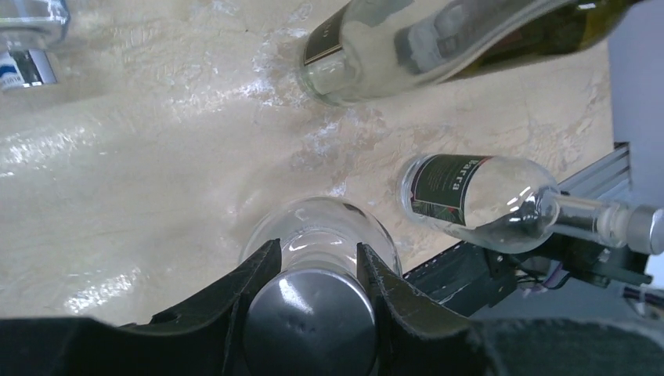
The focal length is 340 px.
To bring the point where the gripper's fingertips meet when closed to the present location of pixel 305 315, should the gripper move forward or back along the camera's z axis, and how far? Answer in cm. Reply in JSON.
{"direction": "back", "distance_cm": 6.5}

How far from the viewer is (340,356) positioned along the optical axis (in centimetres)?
8.1

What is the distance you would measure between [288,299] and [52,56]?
303 millimetres

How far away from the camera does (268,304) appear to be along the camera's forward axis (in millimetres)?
84

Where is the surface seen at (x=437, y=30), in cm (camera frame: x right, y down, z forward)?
(5.7, -9.1, 19.0)

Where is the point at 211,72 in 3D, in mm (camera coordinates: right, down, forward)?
(-117, -109, 310)

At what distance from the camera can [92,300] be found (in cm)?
29.1

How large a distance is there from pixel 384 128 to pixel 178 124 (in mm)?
223

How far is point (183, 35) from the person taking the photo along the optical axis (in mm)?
296

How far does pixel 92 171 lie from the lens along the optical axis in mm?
280

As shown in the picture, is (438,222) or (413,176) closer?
(438,222)

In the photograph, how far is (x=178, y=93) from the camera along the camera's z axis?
0.30 metres

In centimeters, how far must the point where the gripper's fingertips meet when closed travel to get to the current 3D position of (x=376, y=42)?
14.7

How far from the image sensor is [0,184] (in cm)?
25.6

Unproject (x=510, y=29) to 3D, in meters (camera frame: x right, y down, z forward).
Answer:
(0.093, -0.087, 0.179)

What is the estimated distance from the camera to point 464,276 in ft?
1.58

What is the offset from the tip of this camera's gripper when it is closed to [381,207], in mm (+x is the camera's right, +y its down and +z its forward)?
(62, -4, 264)

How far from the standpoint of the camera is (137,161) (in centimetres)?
29.3

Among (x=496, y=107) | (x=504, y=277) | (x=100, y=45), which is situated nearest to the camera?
(x=100, y=45)

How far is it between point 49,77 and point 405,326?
10.53 inches

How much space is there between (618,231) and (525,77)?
1.116 feet

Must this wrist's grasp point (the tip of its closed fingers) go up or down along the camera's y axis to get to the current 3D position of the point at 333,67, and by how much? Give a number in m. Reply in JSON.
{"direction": "up", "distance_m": 0.124}

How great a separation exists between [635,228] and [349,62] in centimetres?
22.6

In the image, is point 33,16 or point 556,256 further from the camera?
point 556,256

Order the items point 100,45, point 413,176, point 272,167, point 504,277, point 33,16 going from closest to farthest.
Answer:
1. point 33,16
2. point 100,45
3. point 272,167
4. point 413,176
5. point 504,277

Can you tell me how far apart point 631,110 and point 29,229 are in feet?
2.83

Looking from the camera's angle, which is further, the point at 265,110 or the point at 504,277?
the point at 504,277
